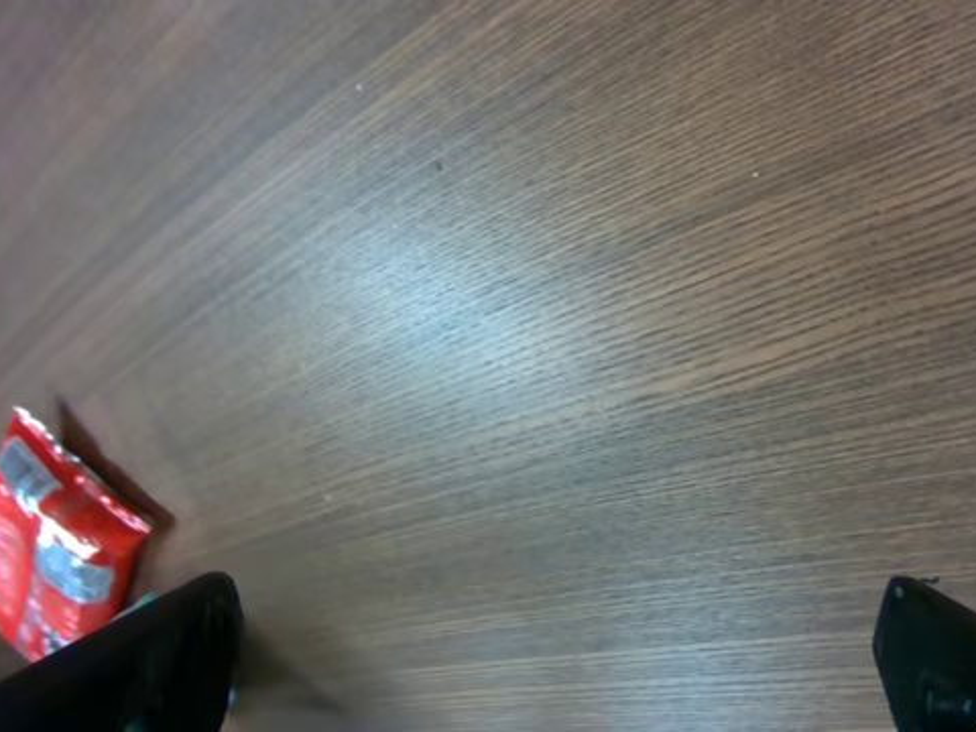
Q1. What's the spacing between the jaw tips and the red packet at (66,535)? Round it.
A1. approx 36 cm

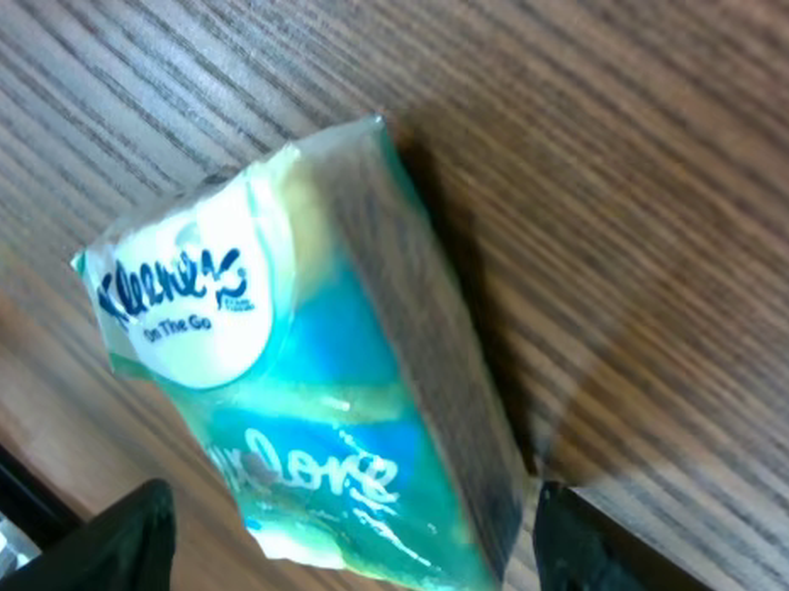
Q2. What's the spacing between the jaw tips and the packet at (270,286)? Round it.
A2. approx 5 cm

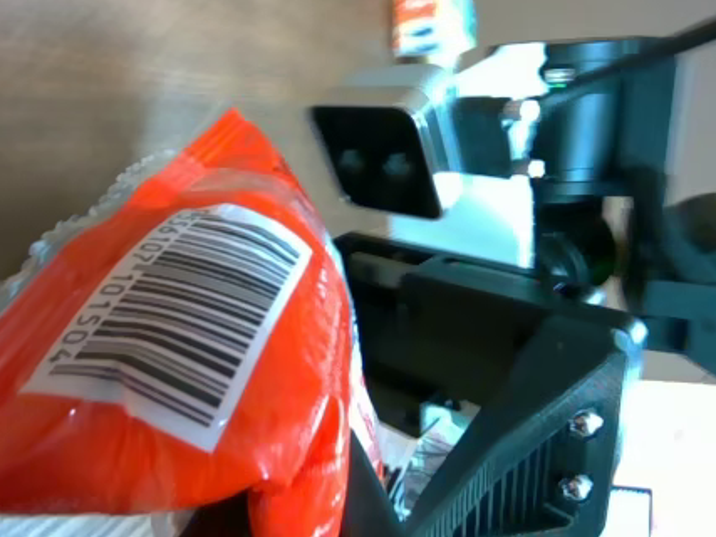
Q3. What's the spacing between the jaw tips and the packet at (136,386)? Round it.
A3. approx 4 cm

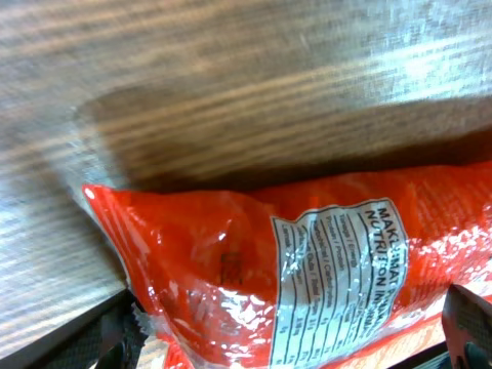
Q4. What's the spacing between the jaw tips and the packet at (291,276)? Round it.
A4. approx 3 cm

